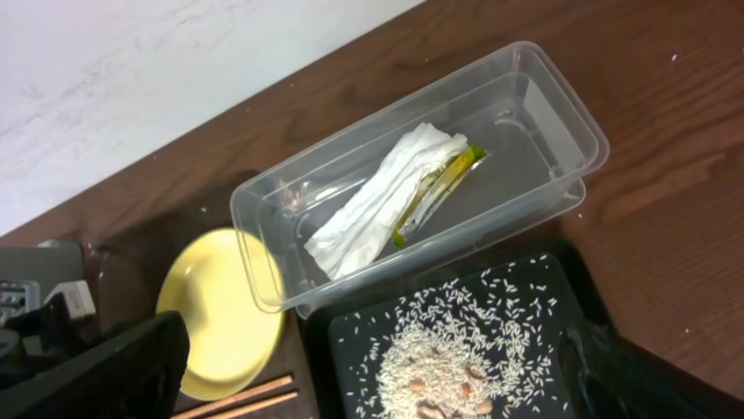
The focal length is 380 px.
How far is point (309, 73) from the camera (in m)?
0.518
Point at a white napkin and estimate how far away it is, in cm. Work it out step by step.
Pixel: (344, 244)
Edge pixels: (323, 269), (446, 134)
Size in pixels = √((446 − 323)² + (269 − 134)²) = 183 px
Physical size ≈ 19.5 cm
Distance = focal length × physical size ÷ size in pixels = 380 × 19.5 ÷ 183 = 40.5 cm
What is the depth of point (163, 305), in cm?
47.1
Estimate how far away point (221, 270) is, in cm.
46.9
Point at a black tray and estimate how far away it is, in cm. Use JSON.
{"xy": [559, 271], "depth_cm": 35.8}
